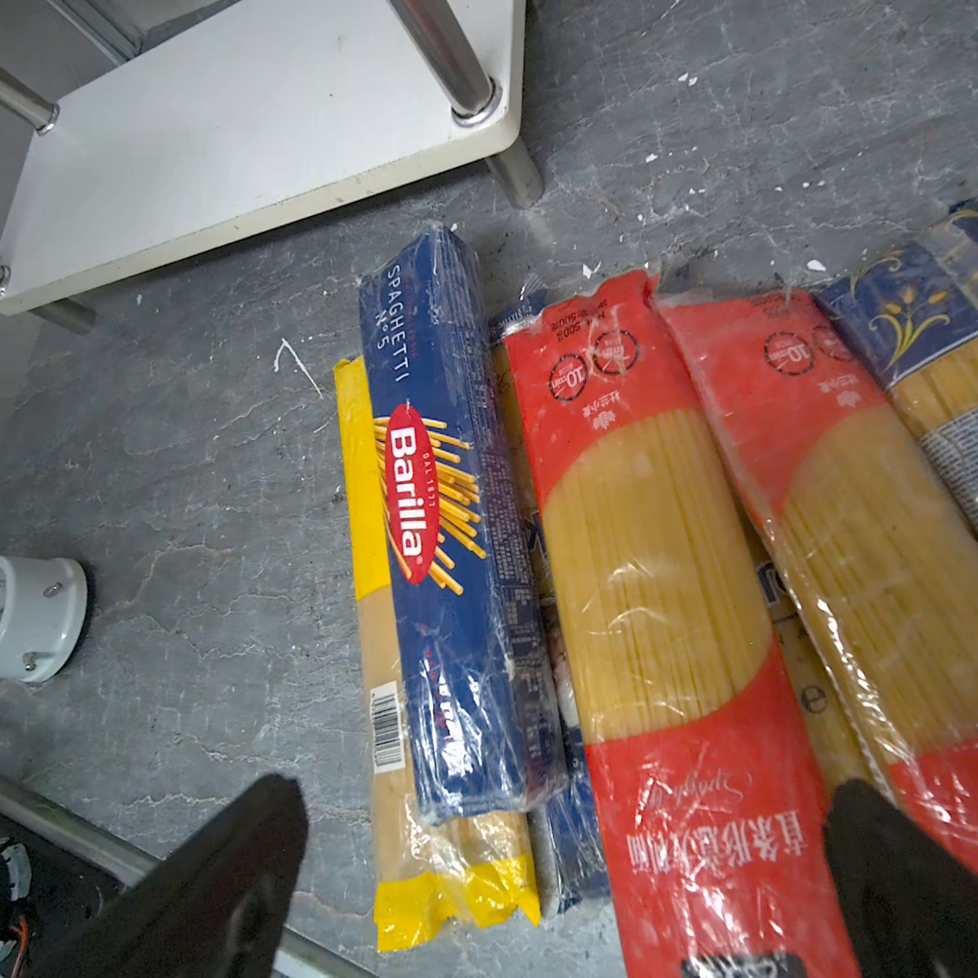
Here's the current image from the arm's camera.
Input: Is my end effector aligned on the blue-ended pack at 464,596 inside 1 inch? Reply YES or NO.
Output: NO
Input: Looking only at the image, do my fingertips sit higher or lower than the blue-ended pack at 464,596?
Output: lower
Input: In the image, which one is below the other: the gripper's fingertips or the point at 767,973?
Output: the point at 767,973
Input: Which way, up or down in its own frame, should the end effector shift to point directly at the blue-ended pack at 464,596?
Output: down
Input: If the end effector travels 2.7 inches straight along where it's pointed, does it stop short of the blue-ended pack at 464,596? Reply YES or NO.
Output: YES
